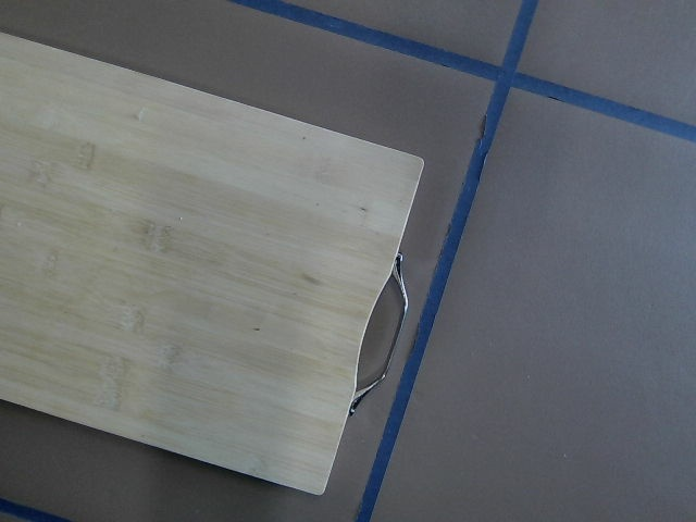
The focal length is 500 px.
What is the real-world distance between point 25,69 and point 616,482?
1.613 ft

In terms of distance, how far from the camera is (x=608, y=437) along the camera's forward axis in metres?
0.35

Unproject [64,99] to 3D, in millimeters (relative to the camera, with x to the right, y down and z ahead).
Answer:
(-188, -106, 332)

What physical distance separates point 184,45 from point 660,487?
45.0cm

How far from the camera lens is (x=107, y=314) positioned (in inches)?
13.22

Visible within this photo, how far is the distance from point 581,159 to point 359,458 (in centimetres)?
25.6

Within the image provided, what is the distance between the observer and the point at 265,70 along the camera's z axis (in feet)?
1.11

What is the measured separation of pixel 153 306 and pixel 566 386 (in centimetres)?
28.6

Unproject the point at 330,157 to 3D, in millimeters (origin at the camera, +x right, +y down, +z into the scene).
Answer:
(-13, -67, 331)

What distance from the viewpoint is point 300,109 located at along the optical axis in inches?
13.39

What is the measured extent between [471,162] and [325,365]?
16.9cm

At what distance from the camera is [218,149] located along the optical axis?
1.086 ft

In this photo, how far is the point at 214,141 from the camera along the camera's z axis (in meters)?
0.33

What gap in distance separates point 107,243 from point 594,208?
328 mm

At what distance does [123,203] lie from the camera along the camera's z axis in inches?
13.09

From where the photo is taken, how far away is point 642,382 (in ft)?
1.14

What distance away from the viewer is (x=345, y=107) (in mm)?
340

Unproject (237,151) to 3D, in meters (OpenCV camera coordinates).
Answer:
(-0.074, -0.071, 0.331)
